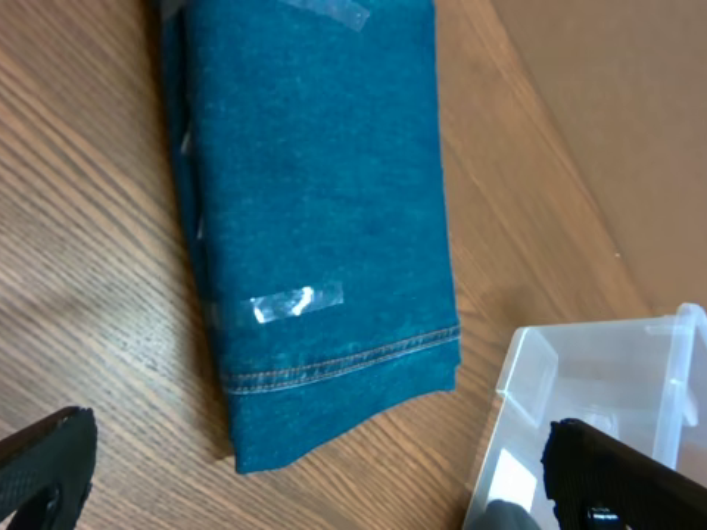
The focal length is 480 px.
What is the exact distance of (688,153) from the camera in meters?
0.50

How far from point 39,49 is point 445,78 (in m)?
0.30

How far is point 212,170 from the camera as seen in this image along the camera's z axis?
0.682 feet

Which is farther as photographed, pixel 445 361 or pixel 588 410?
pixel 588 410

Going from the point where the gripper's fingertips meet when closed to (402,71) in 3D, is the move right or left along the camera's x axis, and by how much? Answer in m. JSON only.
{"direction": "right", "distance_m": 0.035}

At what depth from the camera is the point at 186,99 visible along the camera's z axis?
22.3 cm

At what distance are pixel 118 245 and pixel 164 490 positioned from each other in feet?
0.40

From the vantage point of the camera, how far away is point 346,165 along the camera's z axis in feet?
0.81

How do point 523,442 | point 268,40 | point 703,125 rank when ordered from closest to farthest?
point 268,40 → point 523,442 → point 703,125

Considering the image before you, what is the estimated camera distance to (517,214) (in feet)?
1.52

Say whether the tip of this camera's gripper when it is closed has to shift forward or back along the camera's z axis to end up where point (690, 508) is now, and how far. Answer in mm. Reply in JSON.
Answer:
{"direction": "back", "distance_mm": 32}

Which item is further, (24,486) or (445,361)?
(445,361)

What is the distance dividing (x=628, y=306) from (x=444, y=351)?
439 millimetres

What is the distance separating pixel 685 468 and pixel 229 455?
1.682 ft

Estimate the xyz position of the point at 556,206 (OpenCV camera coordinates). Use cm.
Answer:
(21.3, -6.1, 51.8)

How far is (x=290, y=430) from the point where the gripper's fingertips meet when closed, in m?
0.15

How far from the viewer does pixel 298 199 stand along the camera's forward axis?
229mm

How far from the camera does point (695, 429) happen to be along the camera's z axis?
47.9cm

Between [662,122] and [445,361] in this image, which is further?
[662,122]

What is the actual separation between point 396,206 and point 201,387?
14.5cm

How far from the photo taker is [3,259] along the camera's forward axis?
0.19 meters

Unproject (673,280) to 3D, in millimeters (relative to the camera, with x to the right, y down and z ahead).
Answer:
(415, 20, 642)

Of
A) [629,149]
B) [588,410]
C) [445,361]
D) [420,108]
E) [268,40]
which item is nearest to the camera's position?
[268,40]

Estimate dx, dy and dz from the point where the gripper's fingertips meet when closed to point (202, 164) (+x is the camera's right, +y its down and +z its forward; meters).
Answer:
(-0.060, -0.079, 0.114)

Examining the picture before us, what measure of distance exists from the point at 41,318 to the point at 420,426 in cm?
25.9

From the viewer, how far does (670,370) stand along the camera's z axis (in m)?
0.34

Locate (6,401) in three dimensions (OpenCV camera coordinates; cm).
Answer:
(-14.2, 5.6, 18.6)
